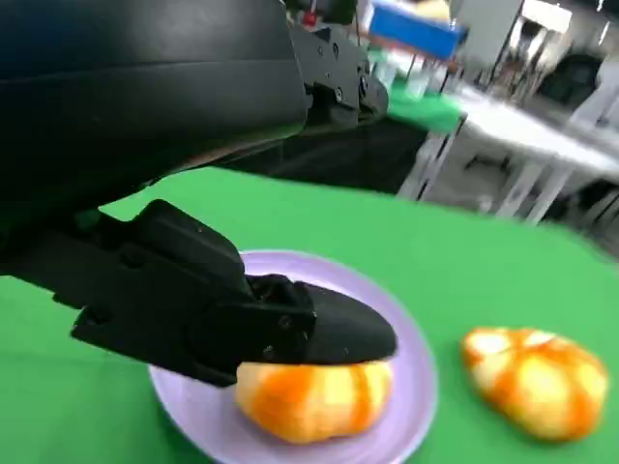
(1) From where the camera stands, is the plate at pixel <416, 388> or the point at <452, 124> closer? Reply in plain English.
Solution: Comparing the plate at pixel <416, 388> with the point at <452, 124>, the nearer to the camera is the plate at pixel <416, 388>.
